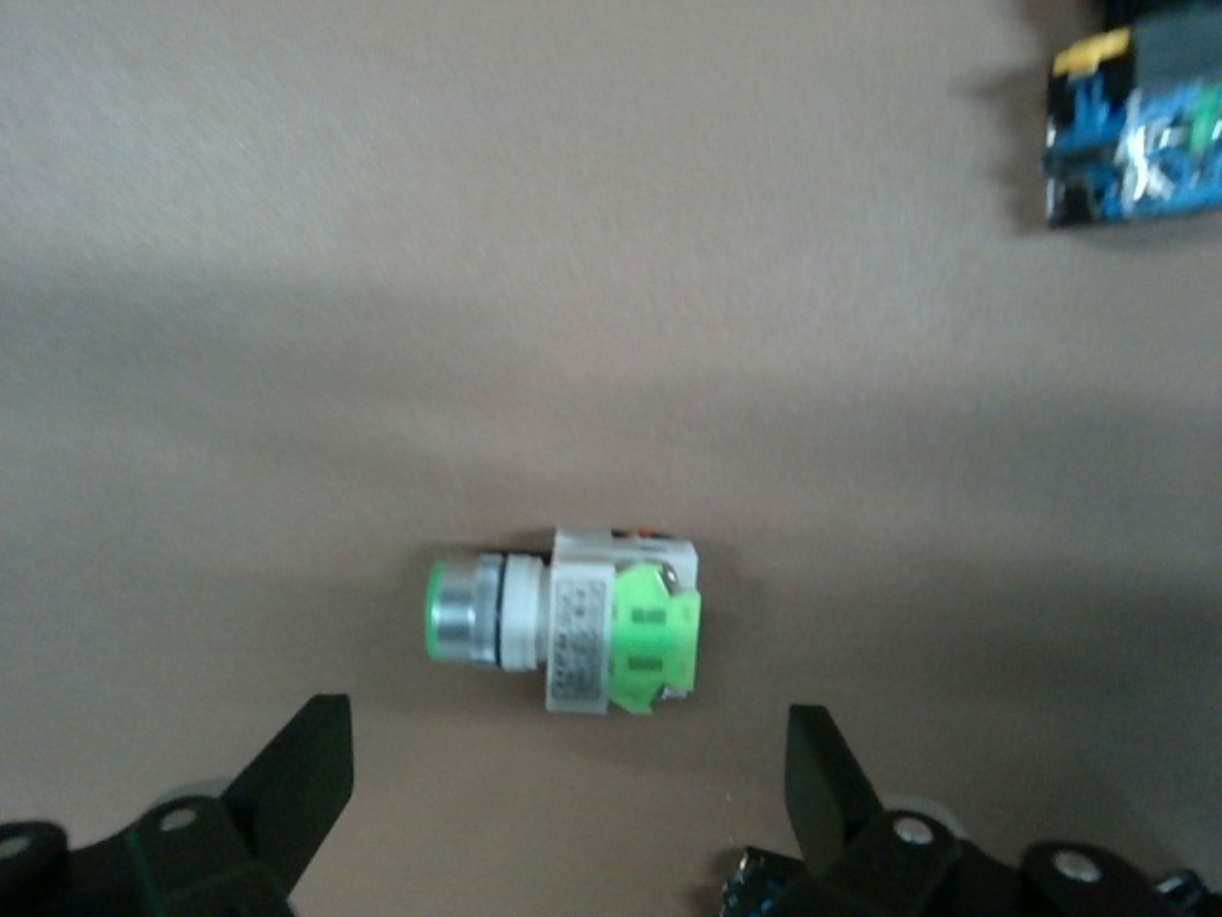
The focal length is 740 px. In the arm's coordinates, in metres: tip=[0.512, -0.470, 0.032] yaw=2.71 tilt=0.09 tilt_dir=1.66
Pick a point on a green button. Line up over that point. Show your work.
Green button: at (564, 619)
Spot straight below the gripper: (573, 675)
Error right in the picture ≈ -0.001 m
Error up in the picture ≈ 0.027 m
Picture right, in the arm's axes = (cos(yaw), sin(yaw)) = (cos(2.71), sin(2.71)) = (-0.908, 0.418)
Picture up, in the arm's axes = (-sin(yaw), cos(yaw)) = (-0.418, -0.908)
Move = error right · picture right + error up · picture up = -0.001 · (-0.908, 0.418) + 0.027 · (-0.418, -0.908) = (-0.010, -0.025) m
Goal = tip + move = (0.512, -0.470) + (-0.010, -0.025) = (0.502, -0.495) m
Length of the move = √((-0.010)² + (-0.025)²) = 0.027 m
Lined up before moving (within 0.02 m)? 0.027 ≥ 0.02, so no
